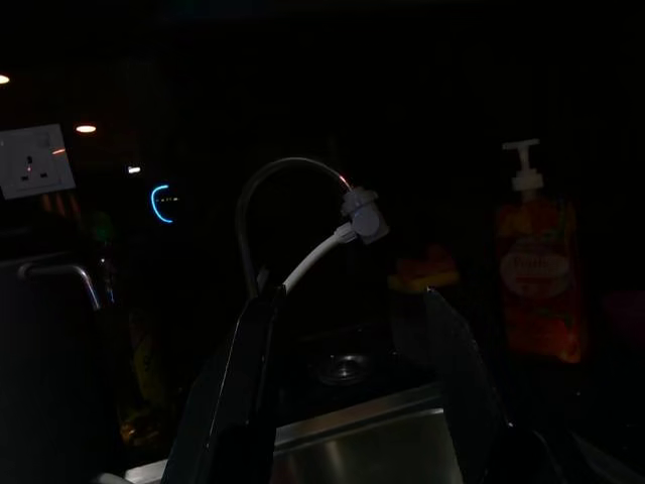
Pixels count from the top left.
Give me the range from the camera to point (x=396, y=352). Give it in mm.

Approximately 584 millimetres.

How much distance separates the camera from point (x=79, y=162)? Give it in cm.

Somewhere near 52.6 centimetres.

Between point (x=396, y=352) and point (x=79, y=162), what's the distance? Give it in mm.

Looks like 495 millimetres.

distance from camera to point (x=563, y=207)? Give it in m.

Roughly 0.464 metres.

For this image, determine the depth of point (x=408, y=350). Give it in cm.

Looks like 56.5 centimetres.

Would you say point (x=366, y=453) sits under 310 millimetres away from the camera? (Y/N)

N.

